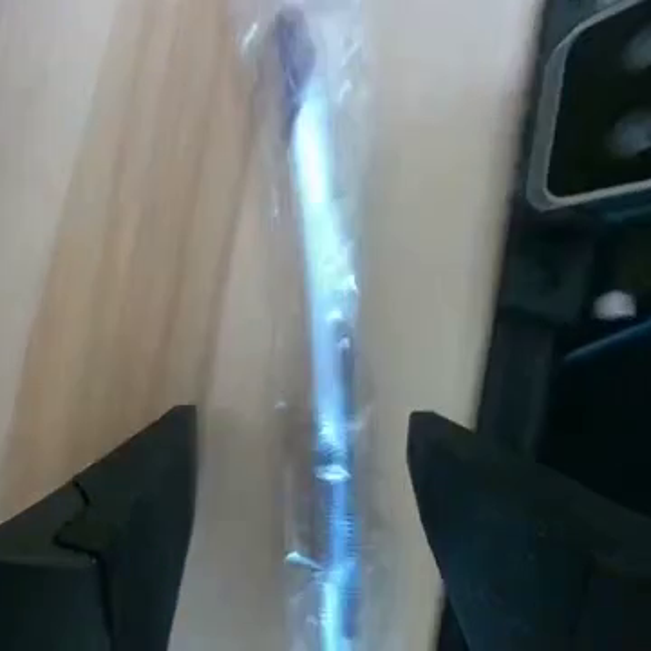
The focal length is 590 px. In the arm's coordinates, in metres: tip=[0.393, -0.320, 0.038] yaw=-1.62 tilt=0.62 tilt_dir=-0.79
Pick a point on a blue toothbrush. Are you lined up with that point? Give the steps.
Blue toothbrush: pixel (313, 344)
Spot straight below the gripper: (284, 430)
Offset right in the image ~ 0.006 m
Offset up in the image ~ 0.017 m
Image right, in the arm's axes = (cos(yaw), sin(yaw)) = (cos(-1.62), sin(-1.62)) = (-0.049, -0.999)
Image up, in the arm's axes = (-sin(yaw), cos(yaw)) = (0.999, -0.049)
Move = offset right * image right + offset up * image up = 0.006 * (-0.049, -0.999) + 0.017 * (0.999, -0.049) = (0.017, -0.007) m
New position = tip + move = (0.393, -0.320) + (0.017, -0.007) = (0.410, -0.327) m
Distance to move = sqrt(0.017**2 + (-0.007)**2) = 0.018 m
Lined up (within 0.02 m)? 0.018 < 0.02, so yes
